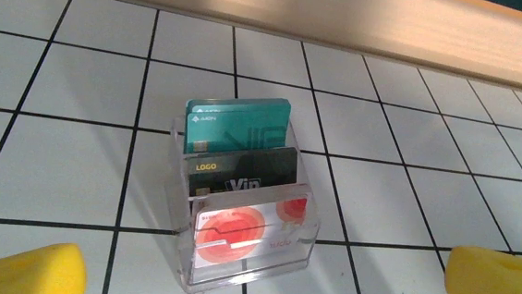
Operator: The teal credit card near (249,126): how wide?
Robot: It measures about 0.038 m.
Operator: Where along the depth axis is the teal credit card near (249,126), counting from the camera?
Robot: It's 0.300 m away.
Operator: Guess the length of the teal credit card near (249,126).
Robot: It comes to about 0.088 m.
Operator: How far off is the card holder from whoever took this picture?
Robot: Close to 0.272 m.
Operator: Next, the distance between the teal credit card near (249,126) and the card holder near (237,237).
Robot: Around 0.088 m.
